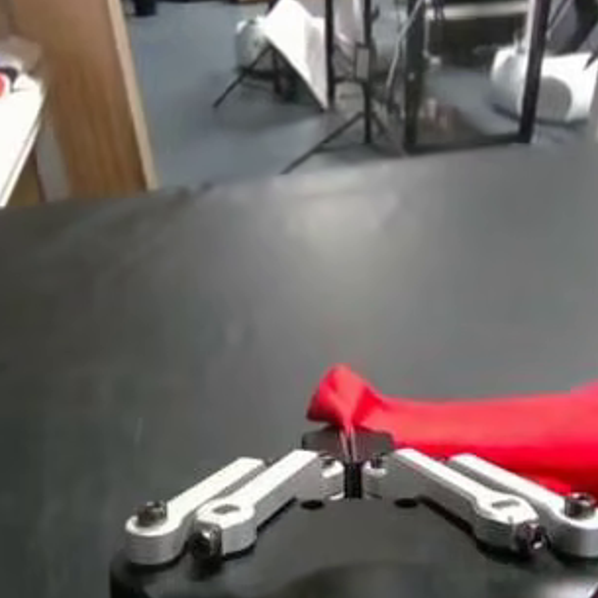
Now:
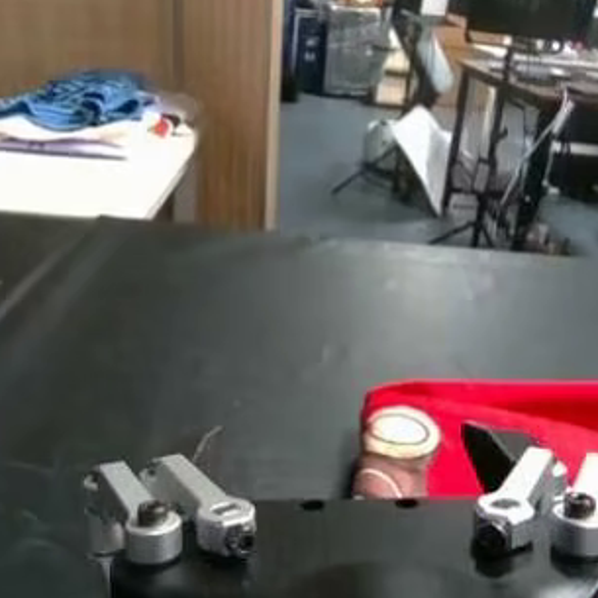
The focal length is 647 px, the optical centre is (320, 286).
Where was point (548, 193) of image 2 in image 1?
[430, 64]
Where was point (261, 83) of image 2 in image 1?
[101, 8]
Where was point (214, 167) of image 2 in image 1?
[74, 117]
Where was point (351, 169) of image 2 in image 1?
[228, 78]
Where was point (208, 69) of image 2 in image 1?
[36, 3]
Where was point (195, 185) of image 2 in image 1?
[56, 143]
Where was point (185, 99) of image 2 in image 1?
[19, 43]
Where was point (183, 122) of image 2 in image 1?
[21, 73]
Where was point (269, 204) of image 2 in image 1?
[142, 147]
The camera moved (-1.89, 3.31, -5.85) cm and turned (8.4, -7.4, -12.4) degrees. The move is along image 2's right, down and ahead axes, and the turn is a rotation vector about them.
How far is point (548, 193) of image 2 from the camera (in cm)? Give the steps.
In image 1: (430, 64)
Lens distortion: small
With the camera's turn undone = (430, 64) rotated by (-8.4, 7.4, 12.4) degrees = (548, 197)
Parallax in y = 197 − 193 = 4 px, too small to triangulate
Depth ≈ 375.5 cm
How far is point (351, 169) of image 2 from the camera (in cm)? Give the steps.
In image 1: (228, 78)
Lens distortion: small
With the camera's turn undone = (228, 78) rotated by (-8.4, 7.4, 12.4) degrees = (348, 174)
Parallax in y = 174 − 169 = 5 px, too small to triangulate
Depth ≈ 388.4 cm
